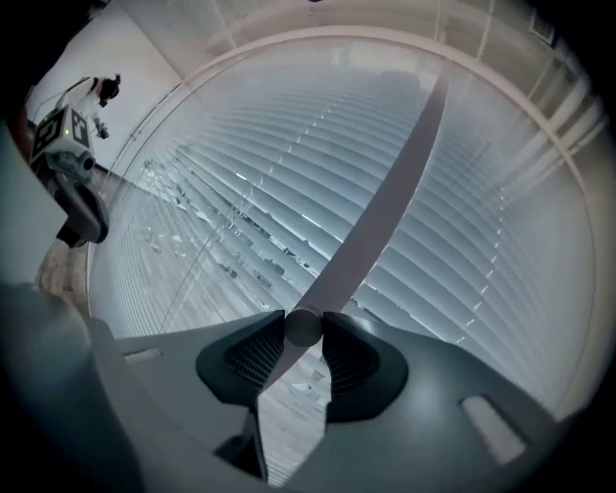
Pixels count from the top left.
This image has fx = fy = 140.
Is pixel [328, 165] nearer than 28 centimeters to the camera or not? Return a boolean.
True
Is pixel [303, 107] nearer than 10 centimeters to the camera or not? Return a boolean.
False
Is pixel [253, 263] nearer than 10 centimeters to the camera or not? Return a boolean.
False
Is pixel [347, 191] nearer than 10 centimeters to the camera or not? Return a boolean.
False
Is pixel [180, 163] nearer than 20 centimeters to the camera or not? Return a boolean.
False
Is pixel [204, 302] nearer than 7.2 centimeters to the camera or not? Return a boolean.
False
Estimate how far from the lens pixel [329, 304] is. (in centimetres)
11 centimeters.
In three-dimensional space, how far apart are pixel [204, 302] and pixel [347, 191]? (in centimetres)
25 centimeters.
